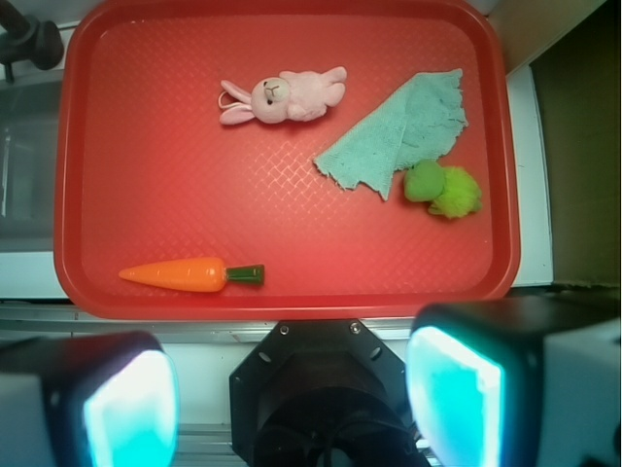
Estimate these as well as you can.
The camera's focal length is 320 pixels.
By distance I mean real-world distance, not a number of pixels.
Operator: From the point at 61,155, how far is the point at 539,259?
Robot: around 45.8 centimetres
Operator: Please tell me the depth of the pink bunny as seen from the camera.
Robot: around 26.1 centimetres
Operator: Point to a red tray.
Robot: 293,305
Operator: If I drew a straight line from the point at 532,208 to the teal cloth at 404,131, how long would it be?
Robot: around 14.8 centimetres
Operator: Need depth of the point at 466,35 from the camera.
Robot: around 30.2 centimetres
